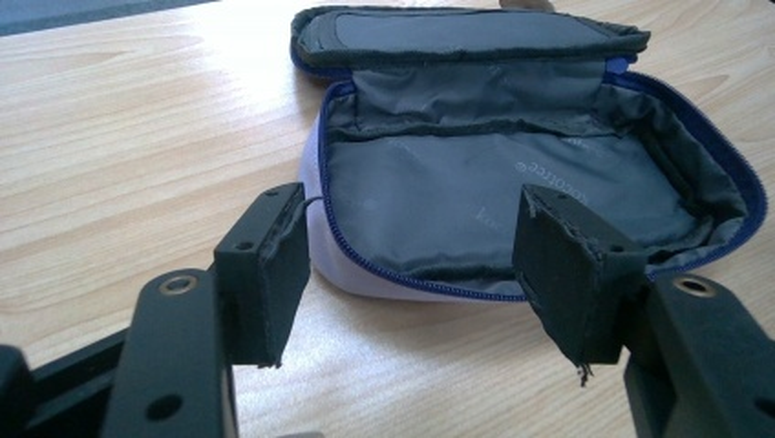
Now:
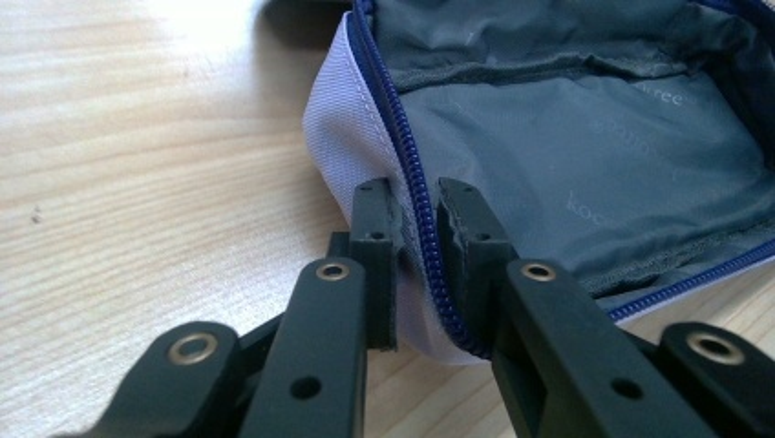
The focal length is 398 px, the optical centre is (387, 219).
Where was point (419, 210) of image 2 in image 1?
moved
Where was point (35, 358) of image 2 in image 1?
out of view
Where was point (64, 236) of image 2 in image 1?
out of view
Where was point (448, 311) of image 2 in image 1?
moved
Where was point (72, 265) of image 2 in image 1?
out of view
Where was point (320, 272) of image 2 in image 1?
on the gripper
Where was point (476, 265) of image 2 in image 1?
moved
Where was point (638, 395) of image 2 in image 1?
on the gripper
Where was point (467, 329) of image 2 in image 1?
moved
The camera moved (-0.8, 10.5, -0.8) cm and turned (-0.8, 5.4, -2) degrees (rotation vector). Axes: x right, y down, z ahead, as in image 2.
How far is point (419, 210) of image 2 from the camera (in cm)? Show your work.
Same point in image 1: it moved, so can't triangulate
Depth ≈ 8.5 cm
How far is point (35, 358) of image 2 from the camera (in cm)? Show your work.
Same point in image 1: out of view, so can't triangulate
Depth ≈ 10.6 cm
